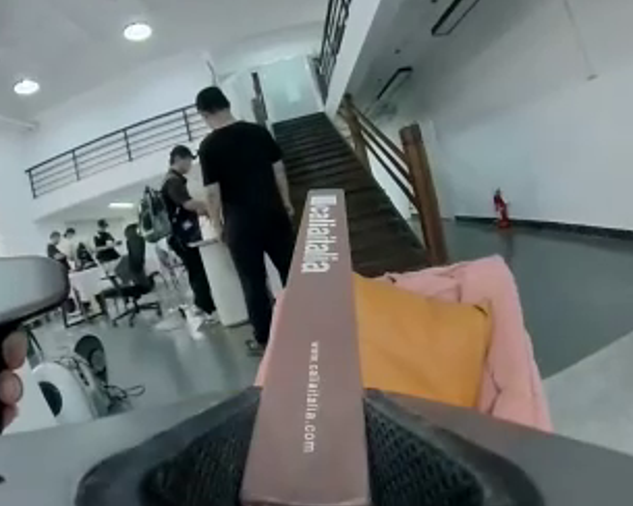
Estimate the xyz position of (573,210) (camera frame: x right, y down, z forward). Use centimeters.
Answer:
(232.7, -36.1, 235.9)

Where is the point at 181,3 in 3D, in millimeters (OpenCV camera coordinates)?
(-2466, -4578, 4476)

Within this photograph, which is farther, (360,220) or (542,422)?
(360,220)

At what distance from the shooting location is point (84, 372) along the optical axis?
134.9 centimetres

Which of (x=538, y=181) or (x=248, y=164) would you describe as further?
(x=538, y=181)

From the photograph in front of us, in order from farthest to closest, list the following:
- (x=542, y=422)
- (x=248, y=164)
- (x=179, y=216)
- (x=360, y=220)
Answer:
(x=360, y=220) → (x=179, y=216) → (x=248, y=164) → (x=542, y=422)

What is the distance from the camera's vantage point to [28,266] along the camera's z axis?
0.114 meters

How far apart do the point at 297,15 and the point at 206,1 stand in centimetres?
186.8

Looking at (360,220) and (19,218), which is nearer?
(360,220)

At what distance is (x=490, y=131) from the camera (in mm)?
3170

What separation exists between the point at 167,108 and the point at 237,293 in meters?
5.332

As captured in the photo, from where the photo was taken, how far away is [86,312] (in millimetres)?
3976

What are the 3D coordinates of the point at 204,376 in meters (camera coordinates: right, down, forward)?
(-0.703, 0.786, 1.847)

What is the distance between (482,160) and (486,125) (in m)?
0.456

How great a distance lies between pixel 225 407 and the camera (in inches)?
3.50

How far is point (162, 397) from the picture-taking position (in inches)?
65.55

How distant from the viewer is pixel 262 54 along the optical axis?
5.777m

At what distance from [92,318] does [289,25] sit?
21.621ft

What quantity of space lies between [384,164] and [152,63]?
5.730 meters

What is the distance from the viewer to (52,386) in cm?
114.9

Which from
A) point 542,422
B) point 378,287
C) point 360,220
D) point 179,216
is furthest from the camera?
point 360,220

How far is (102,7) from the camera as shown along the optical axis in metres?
3.823

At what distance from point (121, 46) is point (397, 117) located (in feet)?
18.830
